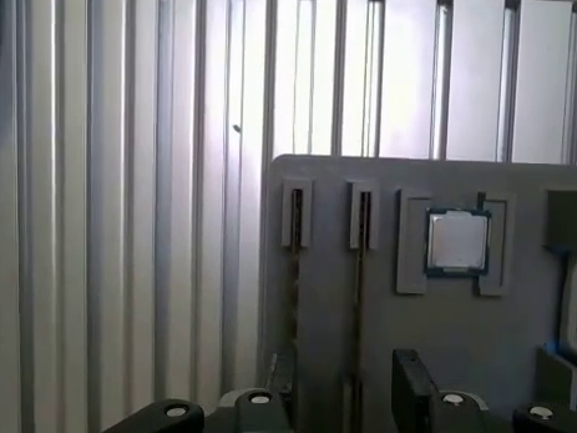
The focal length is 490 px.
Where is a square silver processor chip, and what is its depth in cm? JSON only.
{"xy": [455, 241], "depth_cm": 27.1}
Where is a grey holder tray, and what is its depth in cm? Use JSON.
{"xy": [325, 297], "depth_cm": 28.2}
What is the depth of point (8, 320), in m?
0.287
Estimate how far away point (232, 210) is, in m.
0.286
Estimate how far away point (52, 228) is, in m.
0.284
